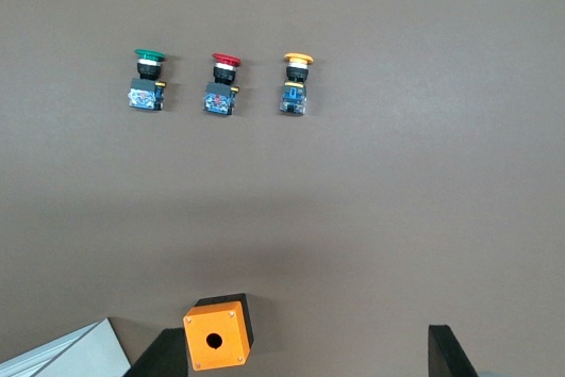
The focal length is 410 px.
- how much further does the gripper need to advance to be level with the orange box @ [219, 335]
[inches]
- That'd be 14.7 in.
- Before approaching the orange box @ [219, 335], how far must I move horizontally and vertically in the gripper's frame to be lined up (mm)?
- It's 141 mm to the left and 190 mm down.
